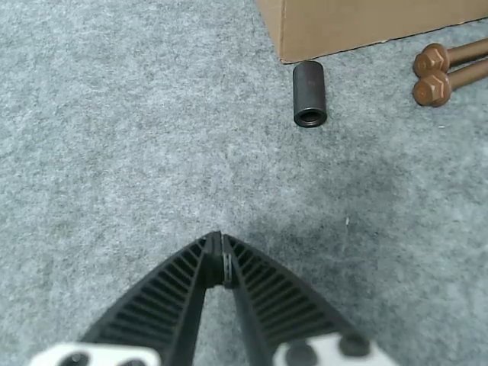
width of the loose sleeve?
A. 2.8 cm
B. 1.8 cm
B
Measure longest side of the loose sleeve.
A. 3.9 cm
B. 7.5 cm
A
